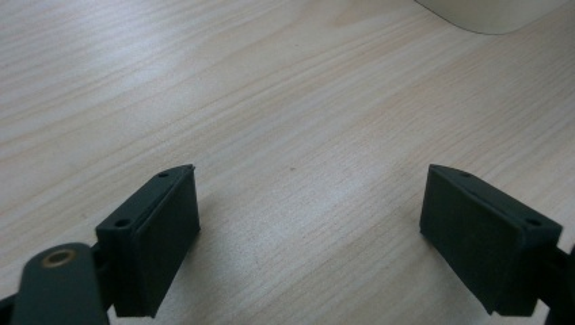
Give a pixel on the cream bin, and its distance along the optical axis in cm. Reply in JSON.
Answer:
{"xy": [491, 15], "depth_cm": 18.0}

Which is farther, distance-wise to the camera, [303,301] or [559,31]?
[559,31]

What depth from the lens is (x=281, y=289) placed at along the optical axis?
118 mm

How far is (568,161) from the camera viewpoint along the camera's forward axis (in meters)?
0.150

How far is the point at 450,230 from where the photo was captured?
0.088 m

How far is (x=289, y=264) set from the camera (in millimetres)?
123

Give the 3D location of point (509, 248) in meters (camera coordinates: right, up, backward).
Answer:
(0.051, -0.020, -0.068)

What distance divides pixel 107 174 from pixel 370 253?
0.126 metres

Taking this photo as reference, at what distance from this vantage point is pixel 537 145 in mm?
154

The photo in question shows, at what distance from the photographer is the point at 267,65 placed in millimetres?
174

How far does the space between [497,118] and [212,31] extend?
0.176 metres

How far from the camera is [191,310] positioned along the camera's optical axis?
11.3 cm

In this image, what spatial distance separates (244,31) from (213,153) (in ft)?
0.295

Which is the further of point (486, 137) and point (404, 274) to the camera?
point (486, 137)

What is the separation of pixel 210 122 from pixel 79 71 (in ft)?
0.283

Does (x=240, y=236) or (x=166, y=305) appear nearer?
(x=166, y=305)

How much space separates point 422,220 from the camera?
120 millimetres

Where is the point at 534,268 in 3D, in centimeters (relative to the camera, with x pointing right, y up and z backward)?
(5.7, -2.4, -6.7)
